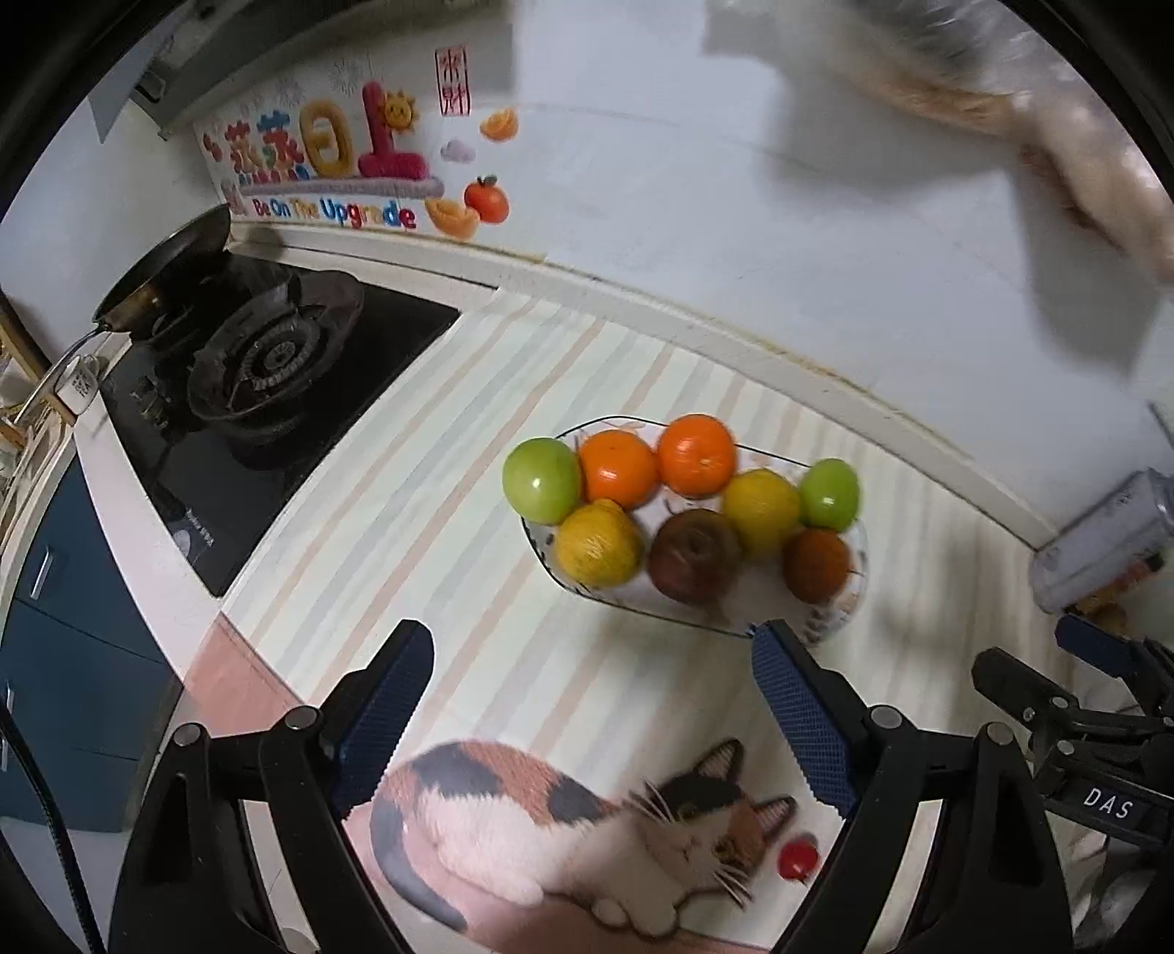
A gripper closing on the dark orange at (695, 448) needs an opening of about 2.3 inches.
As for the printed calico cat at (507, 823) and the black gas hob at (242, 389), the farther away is the black gas hob.
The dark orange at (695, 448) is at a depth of 12.4 inches.
